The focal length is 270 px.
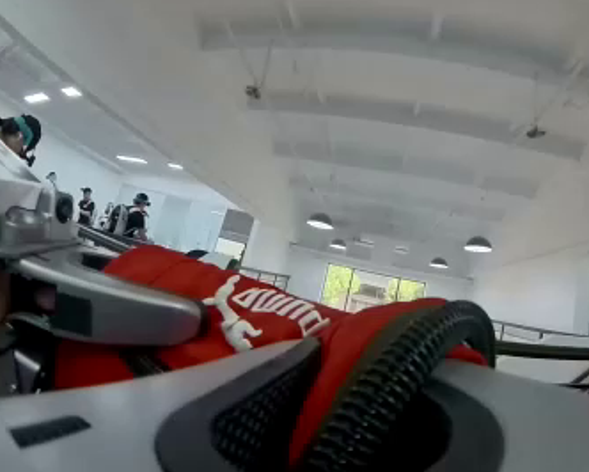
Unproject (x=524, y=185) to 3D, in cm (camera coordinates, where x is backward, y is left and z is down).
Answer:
(-406.1, -450.4, -92.7)

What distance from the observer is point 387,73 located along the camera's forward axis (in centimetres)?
292.3

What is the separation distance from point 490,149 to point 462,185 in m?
1.227

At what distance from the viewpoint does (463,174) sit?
4.490m

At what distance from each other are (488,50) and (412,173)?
2973 mm

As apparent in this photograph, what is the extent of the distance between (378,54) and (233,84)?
7.748 ft

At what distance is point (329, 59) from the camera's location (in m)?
2.995

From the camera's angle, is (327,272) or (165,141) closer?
(165,141)

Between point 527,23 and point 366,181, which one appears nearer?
point 527,23

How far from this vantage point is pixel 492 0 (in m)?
1.441

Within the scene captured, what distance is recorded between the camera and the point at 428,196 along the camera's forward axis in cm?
555.6

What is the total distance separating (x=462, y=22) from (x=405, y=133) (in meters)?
2.320

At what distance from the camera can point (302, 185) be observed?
23.122 ft

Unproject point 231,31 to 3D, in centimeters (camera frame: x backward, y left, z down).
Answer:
(-279.6, 86.8, -251.5)

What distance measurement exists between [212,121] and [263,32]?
1754 mm

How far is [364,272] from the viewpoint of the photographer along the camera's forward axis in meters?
7.876

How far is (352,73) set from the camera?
10.309ft

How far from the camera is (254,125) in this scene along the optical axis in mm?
4938

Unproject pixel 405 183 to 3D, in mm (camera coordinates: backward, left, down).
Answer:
(-5451, -2422, -1137)

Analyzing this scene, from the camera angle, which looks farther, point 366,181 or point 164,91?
point 366,181

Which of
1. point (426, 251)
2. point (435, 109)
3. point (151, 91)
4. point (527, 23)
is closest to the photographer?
point (527, 23)

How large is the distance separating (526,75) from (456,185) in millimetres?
3199

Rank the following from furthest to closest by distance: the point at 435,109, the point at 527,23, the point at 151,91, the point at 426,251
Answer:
the point at 426,251
the point at 435,109
the point at 151,91
the point at 527,23
